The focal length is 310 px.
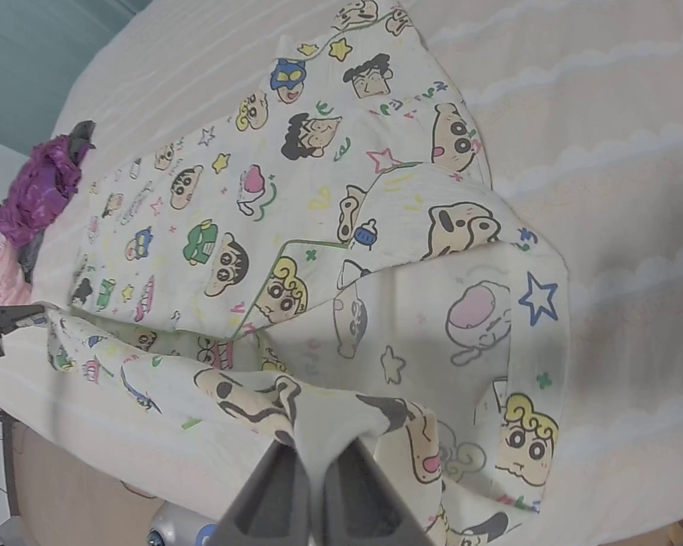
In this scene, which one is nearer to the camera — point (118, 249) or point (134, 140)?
point (118, 249)

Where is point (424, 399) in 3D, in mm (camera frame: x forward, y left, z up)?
(166, -47, -71)

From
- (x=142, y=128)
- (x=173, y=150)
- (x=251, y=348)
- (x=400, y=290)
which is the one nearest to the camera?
(x=400, y=290)

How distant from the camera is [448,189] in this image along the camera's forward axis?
17.3 cm

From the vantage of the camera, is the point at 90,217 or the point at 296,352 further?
the point at 90,217

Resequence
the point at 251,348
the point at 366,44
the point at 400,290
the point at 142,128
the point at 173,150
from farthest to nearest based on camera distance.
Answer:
the point at 142,128
the point at 173,150
the point at 366,44
the point at 251,348
the point at 400,290

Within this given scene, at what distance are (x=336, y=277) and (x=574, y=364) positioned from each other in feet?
0.496

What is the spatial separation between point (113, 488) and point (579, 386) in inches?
55.46

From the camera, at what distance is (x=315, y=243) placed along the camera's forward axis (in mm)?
206

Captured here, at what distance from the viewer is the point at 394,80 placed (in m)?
0.221

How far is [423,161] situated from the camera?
0.199m

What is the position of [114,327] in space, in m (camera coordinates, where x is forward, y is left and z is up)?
(0.290, 0.254, -0.065)

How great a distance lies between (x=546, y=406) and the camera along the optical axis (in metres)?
0.140

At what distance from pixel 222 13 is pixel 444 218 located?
1.893 feet

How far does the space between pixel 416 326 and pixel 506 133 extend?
142 mm

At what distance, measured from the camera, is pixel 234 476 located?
20.2cm

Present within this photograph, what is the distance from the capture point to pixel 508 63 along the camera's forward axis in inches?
7.53

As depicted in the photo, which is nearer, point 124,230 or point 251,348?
point 251,348

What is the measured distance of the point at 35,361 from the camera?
41.3 cm

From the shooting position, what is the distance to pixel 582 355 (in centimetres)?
14.1

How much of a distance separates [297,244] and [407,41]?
0.196 meters

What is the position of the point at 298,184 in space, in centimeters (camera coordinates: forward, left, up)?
(23.8, 3.4, 7.1)

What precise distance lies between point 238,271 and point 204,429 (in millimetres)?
130
